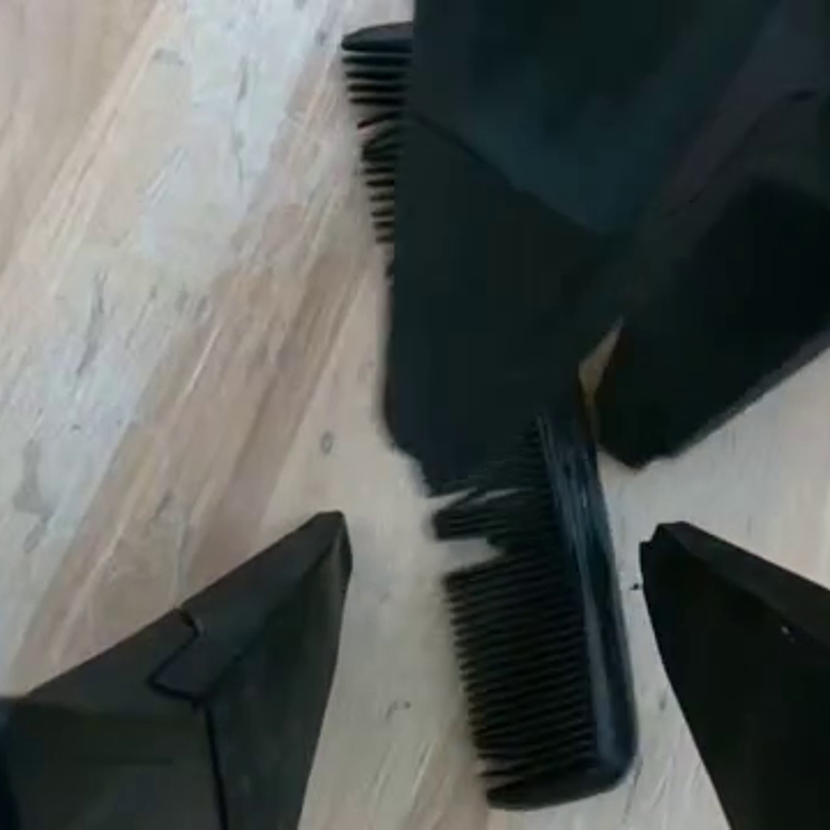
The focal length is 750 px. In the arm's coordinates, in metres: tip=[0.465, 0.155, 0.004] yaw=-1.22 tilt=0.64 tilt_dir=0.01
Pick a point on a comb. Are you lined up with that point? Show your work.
Comb: pixel (540, 612)
Where the gripper would land, going straight down: (482, 546)
Offset right in the picture ≈ 0.010 m
Offset up in the picture ≈ -0.009 m
Picture right, in the arm's axes = (cos(yaw), sin(yaw)) = (cos(-1.22), sin(-1.22)) = (0.344, -0.939)
Picture up, in the arm's axes = (-sin(yaw), cos(yaw)) = (0.939, 0.344)
Move = offset right * picture right + offset up * picture up = 0.010 * (0.344, -0.939) + (-0.009) * (0.939, 0.344) = (-0.005, -0.012) m
Goal = tip + move = (0.465, 0.155) + (-0.005, -0.012) = (0.460, 0.143) m
Distance to move = sqrt((-0.005)^2 + (-0.012)^2) = 0.013 m
Lined up (within 0.02 m)? 0.013 < 0.02, so yes
